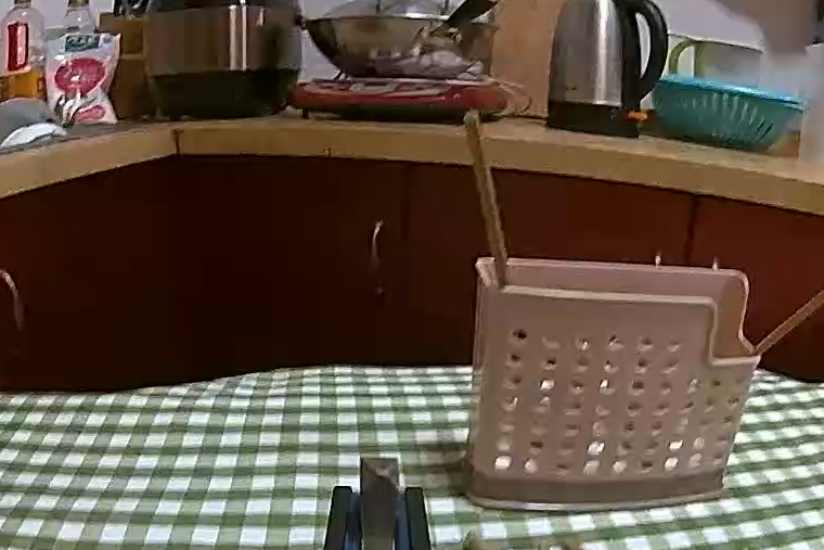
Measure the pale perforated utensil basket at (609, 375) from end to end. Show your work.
True size ≈ 15.8 cm
Edge pixels: (606, 506), (619, 264)
Size in the image = √((619 - 606)² + (506 - 264)²) = 242 px
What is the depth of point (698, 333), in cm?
36.4
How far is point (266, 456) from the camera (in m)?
0.470
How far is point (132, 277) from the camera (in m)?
0.896
